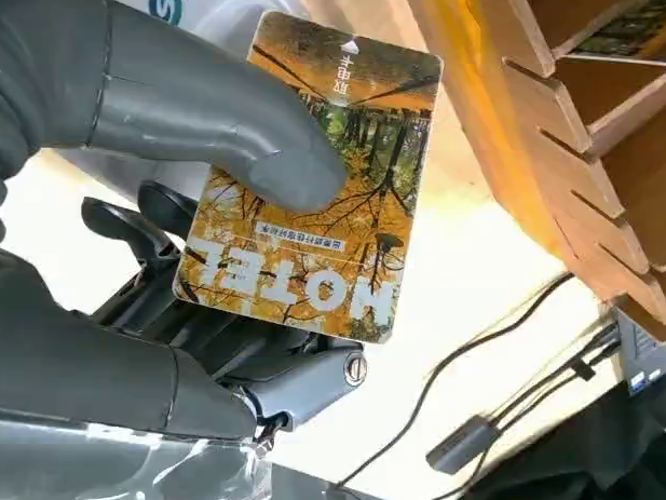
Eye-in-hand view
Question: Of the spot at pixel column 544, row 173 and the spot at pixel column 321, row 57, is the latter farther from the camera?
Answer: No

Question: Which of these is closer to the viewer: the card located at column 356, row 224 or the spot at pixel column 501, row 146? Use a full sentence.
Answer: Of the spot at pixel column 501, row 146 and the card located at column 356, row 224, the one nearer the lens is the card located at column 356, row 224.

Question: Looking at this photo, what's the depth of the spot at pixel column 567, row 200? Roughly is fine. Use a full sentence.
Answer: The camera's distance to the spot at pixel column 567, row 200 comes out to 181 millimetres.

